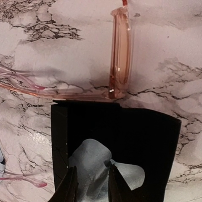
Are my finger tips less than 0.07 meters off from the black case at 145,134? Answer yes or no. Yes.
